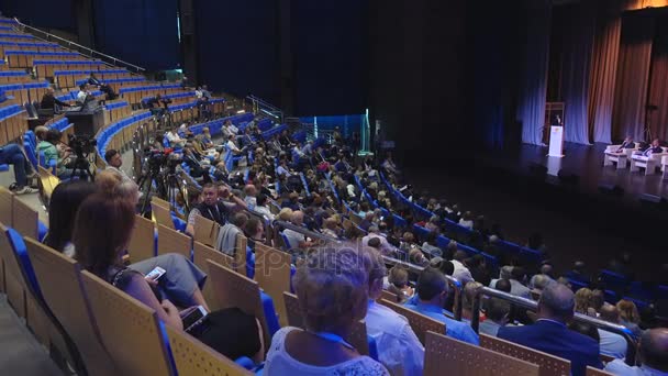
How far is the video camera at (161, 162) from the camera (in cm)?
501.6
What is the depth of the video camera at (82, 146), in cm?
479.7
